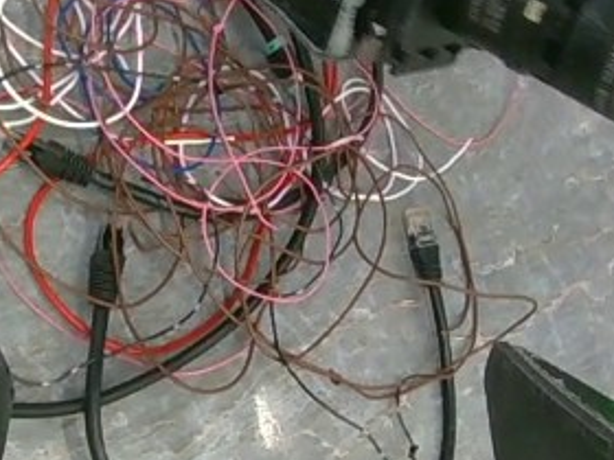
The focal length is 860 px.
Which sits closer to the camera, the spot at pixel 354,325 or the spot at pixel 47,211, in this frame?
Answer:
Going with the spot at pixel 47,211.
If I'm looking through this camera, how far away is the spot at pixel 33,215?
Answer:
0.350 m, roughly.
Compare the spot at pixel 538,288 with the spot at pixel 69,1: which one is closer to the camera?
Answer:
The closer one is the spot at pixel 69,1.
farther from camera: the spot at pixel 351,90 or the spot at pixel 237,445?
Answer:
The spot at pixel 351,90 sits farther back.
